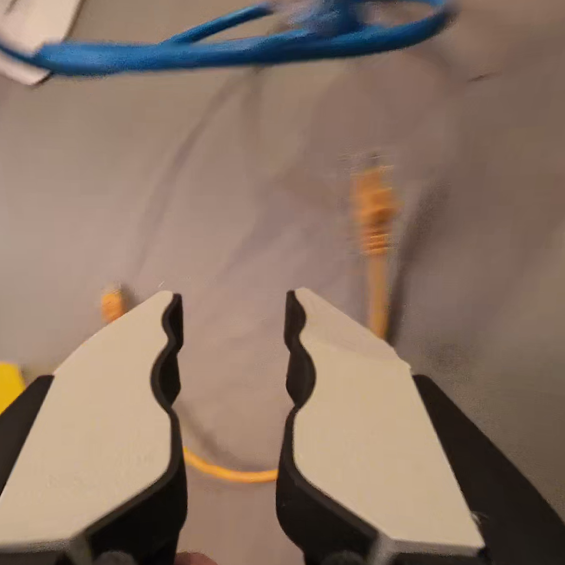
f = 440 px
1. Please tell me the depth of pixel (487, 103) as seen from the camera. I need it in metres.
0.193 metres or so.
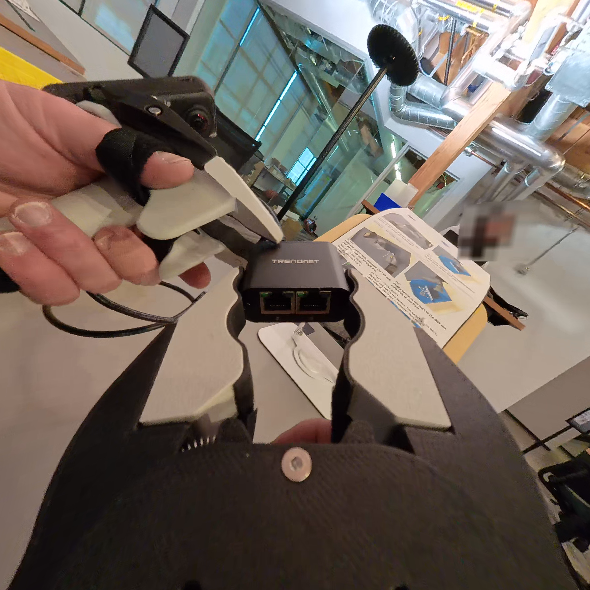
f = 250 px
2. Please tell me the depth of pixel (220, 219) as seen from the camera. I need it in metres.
0.178 metres or so.
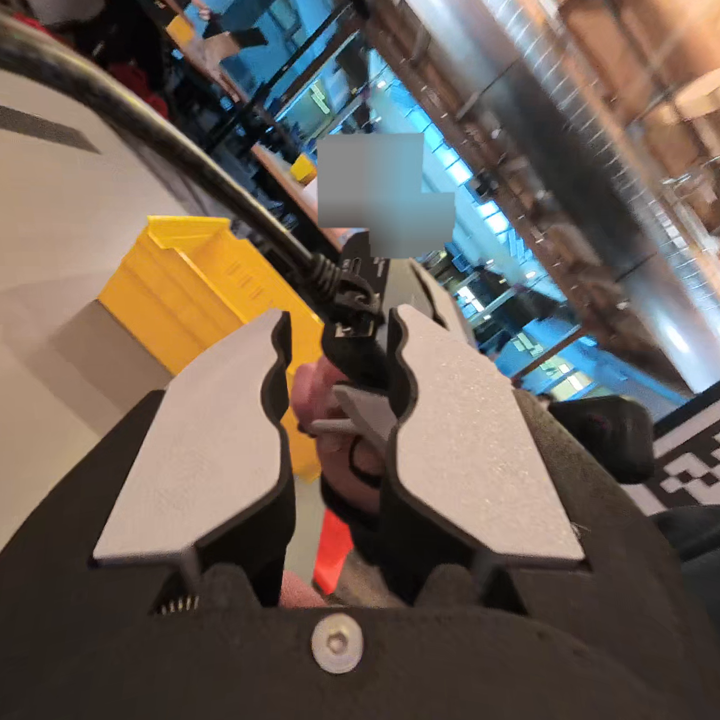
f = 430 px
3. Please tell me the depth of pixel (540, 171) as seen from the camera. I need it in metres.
4.196 metres or so.
